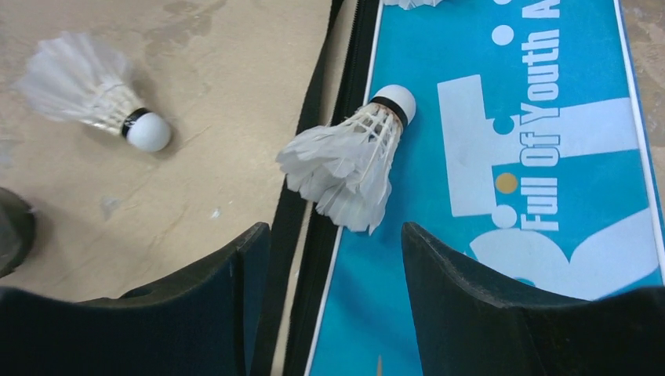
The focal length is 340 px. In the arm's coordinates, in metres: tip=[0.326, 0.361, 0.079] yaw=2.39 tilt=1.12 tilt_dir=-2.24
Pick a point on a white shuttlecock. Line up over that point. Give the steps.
White shuttlecock: at (74, 85)
Spot straight below the gripper: (352, 239)
Offset right in the picture ≈ -0.178 m
Offset up in the picture ≈ 0.099 m
Picture right, in the arm's axes = (cos(yaw), sin(yaw)) = (cos(2.39), sin(2.39)) = (-0.731, 0.683)
Picture up, in the arm's axes = (-sin(yaw), cos(yaw)) = (-0.683, -0.731)
Move = offset right * picture right + offset up * picture up = -0.178 * (-0.731, 0.683) + 0.099 * (-0.683, -0.731) = (0.063, -0.194) m
New position = tip + move = (0.326, 0.361) + (0.063, -0.194) = (0.389, 0.167) m
Distance to move = sqrt(0.063^2 + (-0.194)^2) = 0.204 m
Lined up to begin with (within 0.02 m)? 0.204 >= 0.02, so no
